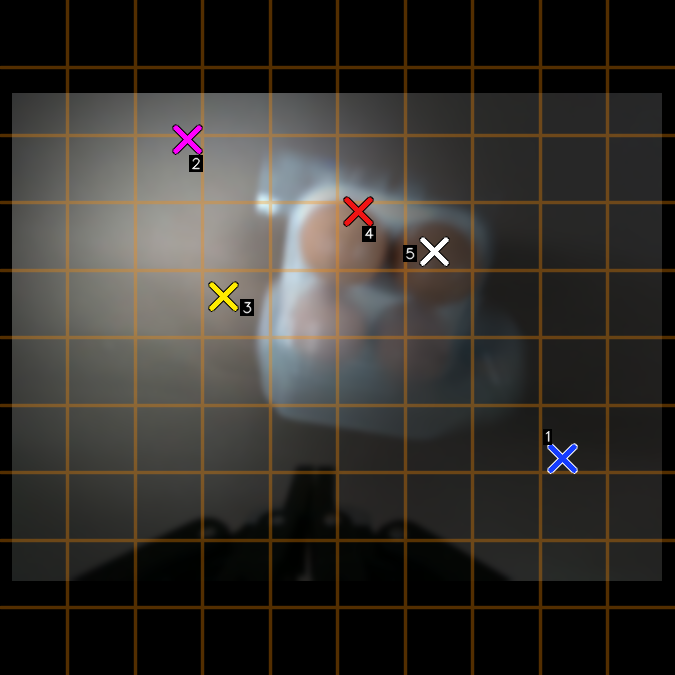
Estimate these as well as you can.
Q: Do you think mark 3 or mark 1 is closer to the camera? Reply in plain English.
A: Mark 3 is nearer the lens.
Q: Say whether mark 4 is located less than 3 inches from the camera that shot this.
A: No.
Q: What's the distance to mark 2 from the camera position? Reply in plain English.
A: Somewhere near 8.1 inches.
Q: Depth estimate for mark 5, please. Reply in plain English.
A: Mark 5 sits about 7.1 inches away.
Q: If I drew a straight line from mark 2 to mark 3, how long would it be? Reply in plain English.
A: That's roughly 3.5 inches.
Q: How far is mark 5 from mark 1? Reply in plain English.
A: Approximately 8.8 inches.
